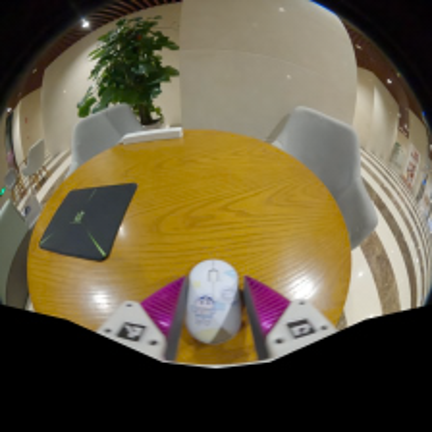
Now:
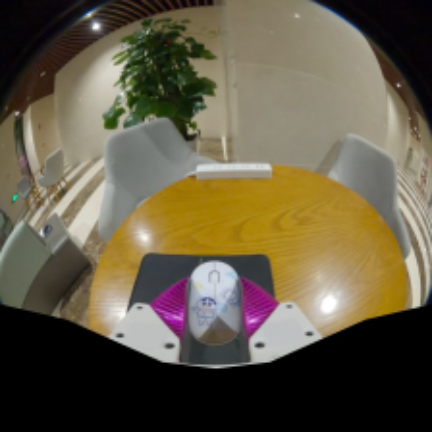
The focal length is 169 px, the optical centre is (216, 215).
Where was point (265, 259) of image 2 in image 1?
[134, 188]
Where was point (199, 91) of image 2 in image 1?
[157, 78]
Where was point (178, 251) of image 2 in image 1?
[86, 189]
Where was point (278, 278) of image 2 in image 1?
[136, 200]
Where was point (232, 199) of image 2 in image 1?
[138, 154]
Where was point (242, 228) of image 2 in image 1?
[131, 171]
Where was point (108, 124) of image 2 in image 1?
[82, 113]
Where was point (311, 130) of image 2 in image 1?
[255, 104]
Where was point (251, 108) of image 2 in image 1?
[192, 88]
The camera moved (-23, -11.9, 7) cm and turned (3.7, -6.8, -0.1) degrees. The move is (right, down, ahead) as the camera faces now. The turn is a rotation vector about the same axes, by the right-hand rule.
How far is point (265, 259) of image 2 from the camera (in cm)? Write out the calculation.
In image 1: (134, 188)
Lens distortion: too large to triangulate
Estimated depth ≈ 29.4 cm
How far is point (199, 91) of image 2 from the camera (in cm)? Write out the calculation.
In image 1: (157, 78)
Lens distortion: too large to triangulate
Estimated depth ≈ 102.1 cm
